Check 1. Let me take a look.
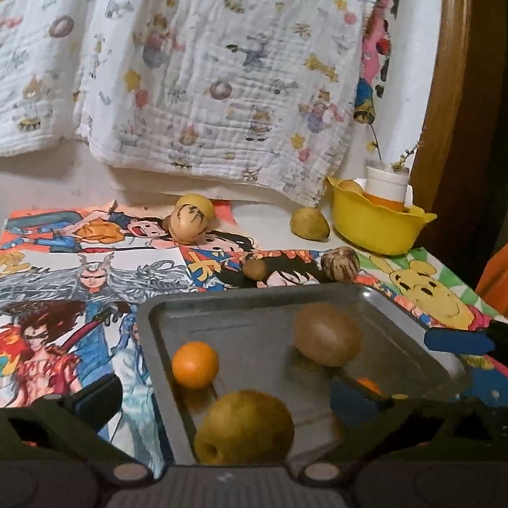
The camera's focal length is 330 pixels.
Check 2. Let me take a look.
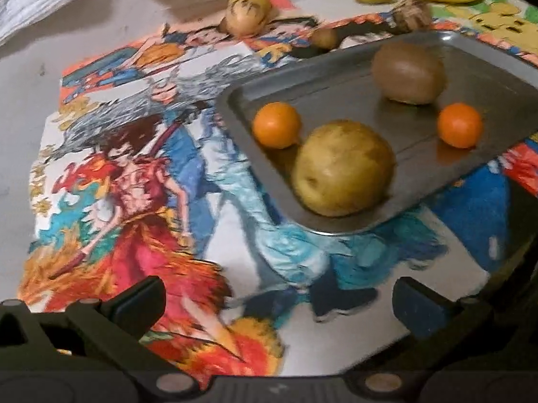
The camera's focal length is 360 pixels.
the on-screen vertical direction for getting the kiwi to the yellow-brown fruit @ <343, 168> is down
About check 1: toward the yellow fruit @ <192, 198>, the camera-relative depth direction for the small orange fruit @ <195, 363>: farther
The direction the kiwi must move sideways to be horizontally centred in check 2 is left.
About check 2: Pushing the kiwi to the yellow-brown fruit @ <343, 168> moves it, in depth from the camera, closer
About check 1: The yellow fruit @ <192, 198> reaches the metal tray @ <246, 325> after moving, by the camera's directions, 7.0 centimetres to the right, 17.7 centimetres down and 16.5 centimetres back.
